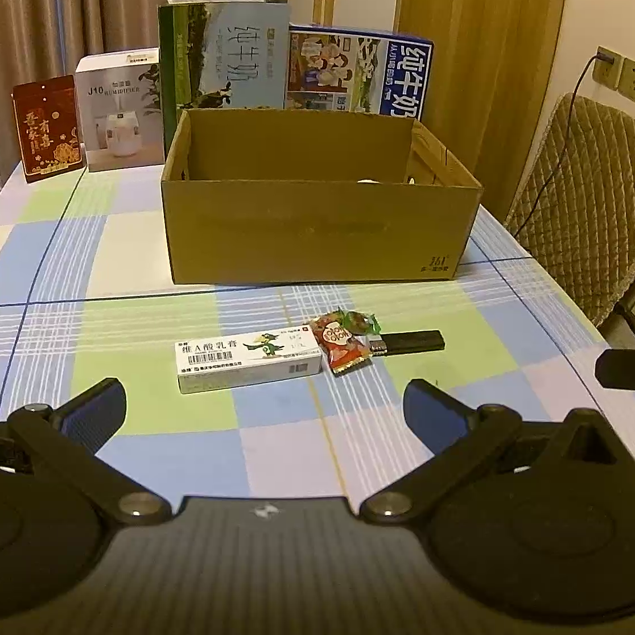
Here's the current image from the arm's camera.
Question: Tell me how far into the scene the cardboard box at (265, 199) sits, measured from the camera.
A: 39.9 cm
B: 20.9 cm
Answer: A

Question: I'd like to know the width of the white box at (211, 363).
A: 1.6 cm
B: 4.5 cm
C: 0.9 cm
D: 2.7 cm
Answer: B

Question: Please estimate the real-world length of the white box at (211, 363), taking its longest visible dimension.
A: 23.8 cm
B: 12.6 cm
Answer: B

